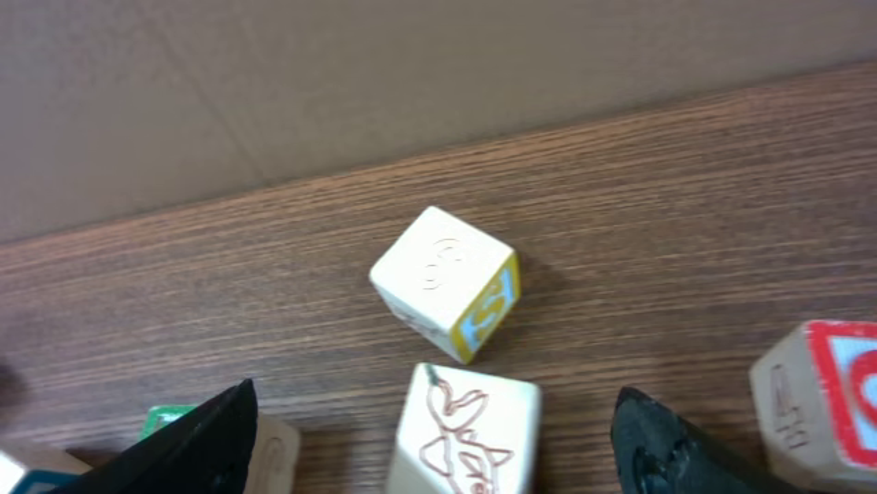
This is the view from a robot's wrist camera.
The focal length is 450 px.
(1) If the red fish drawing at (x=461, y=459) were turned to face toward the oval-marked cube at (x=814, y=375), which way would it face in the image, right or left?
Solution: right
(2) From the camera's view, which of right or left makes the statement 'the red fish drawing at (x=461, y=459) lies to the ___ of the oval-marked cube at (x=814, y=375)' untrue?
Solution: right
